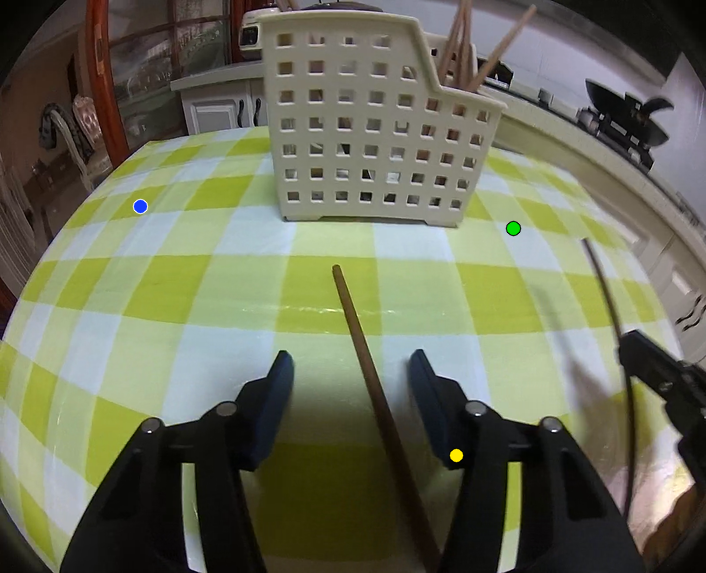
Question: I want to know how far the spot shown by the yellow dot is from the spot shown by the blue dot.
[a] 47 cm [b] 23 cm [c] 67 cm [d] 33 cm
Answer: d

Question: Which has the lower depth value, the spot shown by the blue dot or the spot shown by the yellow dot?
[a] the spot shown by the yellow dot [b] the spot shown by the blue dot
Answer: a

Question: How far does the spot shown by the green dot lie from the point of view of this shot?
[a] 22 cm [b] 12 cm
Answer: a

